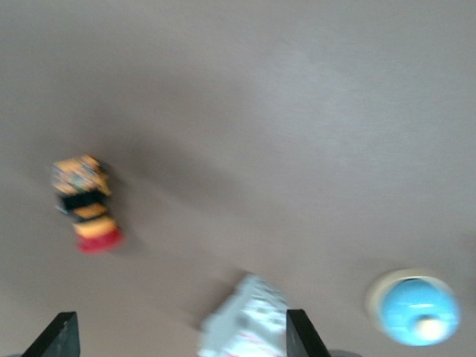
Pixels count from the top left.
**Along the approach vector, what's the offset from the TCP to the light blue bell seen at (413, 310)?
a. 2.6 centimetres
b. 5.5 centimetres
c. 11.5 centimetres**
c

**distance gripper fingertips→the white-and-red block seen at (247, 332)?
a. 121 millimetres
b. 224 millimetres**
a

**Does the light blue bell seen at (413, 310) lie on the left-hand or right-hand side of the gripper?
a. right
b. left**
a

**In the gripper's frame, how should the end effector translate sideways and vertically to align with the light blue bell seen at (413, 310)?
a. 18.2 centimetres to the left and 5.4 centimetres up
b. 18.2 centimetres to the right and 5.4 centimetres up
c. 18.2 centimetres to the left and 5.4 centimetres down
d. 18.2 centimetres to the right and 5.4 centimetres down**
d

